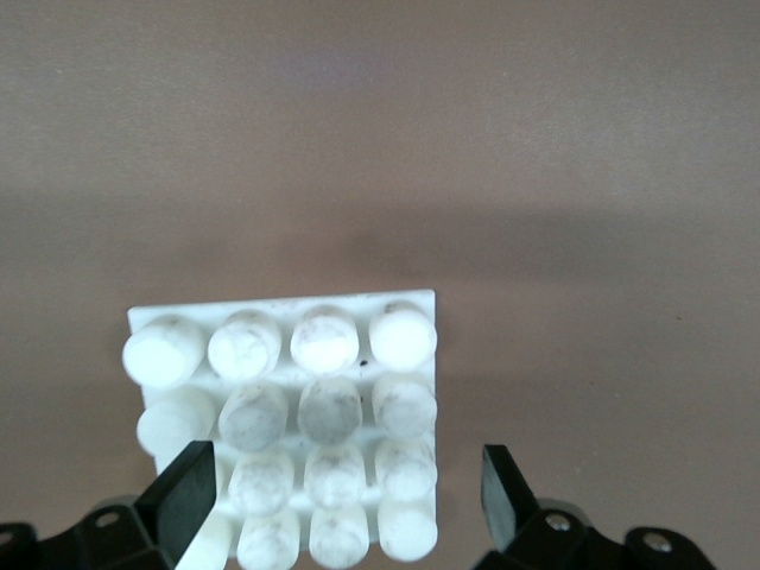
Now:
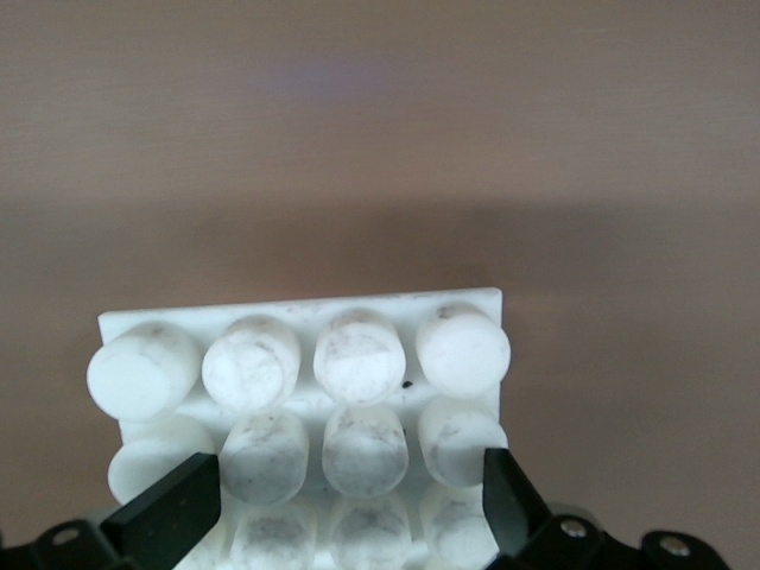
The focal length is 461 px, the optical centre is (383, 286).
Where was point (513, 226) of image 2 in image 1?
[23, 235]
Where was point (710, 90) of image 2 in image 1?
[183, 126]
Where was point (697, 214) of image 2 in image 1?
[194, 228]
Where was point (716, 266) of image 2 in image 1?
[221, 273]
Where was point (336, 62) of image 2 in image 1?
out of view
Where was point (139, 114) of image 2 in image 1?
out of view
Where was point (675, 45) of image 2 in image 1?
[142, 88]
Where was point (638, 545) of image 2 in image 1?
on the gripper
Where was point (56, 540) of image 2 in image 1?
on the gripper
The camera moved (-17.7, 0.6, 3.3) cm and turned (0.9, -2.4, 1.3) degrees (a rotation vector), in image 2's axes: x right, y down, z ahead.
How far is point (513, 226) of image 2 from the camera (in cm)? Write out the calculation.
In image 1: (23, 235)
Lens distortion: small
With the camera's turn undone = (23, 235) rotated by (-0.9, 2.4, -1.3) degrees = (53, 251)
Parallax in x = 53 − 513 = -460 px
Pixels from centre = 53 − 383 = -330 px
Depth = (focal length × move right − pixels from centre × move ahead) ÷ parallax = (461 × (-17.7) − (-330) × 3.3) ÷ (-460) = (-8159.7 − (-1089)) ÷ (-460) = -7070.7 ÷ (-460) = 15.4 cm
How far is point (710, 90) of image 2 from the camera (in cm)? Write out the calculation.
In image 1: (183, 126)
Lens distortion: small
With the camera's turn undone = (183, 126) rotated by (-0.9, 2.4, -1.3) degrees = (203, 141)
Parallax in x = 203 − 710 = -507 px
Pixels from centre = 203 − 383 = -180 px
Depth = (focal length × move right − pixels from centre × move ahead) ÷ parallax = (461 × (-17.7) − (-180) × 3.3) ÷ (-507) = (-8159.7 − (-594)) ÷ (-507) = -7565.7 ÷ (-507) = 14.9 cm
